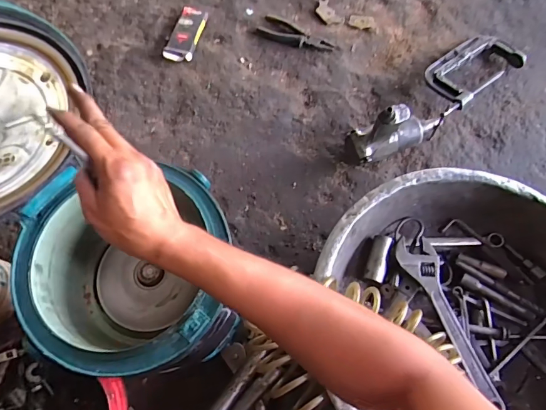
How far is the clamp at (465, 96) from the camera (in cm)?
82.6
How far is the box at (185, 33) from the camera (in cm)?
88.2
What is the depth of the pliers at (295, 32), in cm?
88.9
